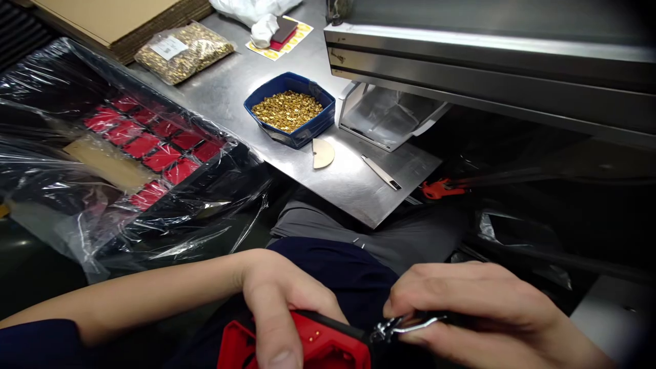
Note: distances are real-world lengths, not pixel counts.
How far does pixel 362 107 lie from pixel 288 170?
0.912 feet

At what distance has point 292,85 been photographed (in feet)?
1.244

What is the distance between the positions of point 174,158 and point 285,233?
417mm

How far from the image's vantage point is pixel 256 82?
43.8 centimetres

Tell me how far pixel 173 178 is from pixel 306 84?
45.7cm

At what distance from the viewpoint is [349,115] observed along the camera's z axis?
0.395 meters

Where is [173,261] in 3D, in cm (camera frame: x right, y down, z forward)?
(-33.5, 22.7, 34.9)

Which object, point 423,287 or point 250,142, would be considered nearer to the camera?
point 423,287

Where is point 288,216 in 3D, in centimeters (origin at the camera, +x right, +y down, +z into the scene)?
(-10.0, 11.5, 42.6)

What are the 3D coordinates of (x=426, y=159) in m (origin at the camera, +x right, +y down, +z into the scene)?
(0.260, -0.084, 0.405)

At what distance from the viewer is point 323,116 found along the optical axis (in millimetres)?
353

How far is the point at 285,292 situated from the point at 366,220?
0.912 ft

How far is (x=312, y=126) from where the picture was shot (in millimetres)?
354

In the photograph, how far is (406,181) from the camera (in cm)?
39.2

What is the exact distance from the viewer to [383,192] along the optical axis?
0.387 meters

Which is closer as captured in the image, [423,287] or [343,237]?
[423,287]

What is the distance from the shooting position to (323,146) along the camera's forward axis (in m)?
0.396

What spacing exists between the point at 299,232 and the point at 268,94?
1.431 ft

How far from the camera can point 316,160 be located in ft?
1.275

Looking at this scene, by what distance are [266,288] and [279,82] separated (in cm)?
48.5
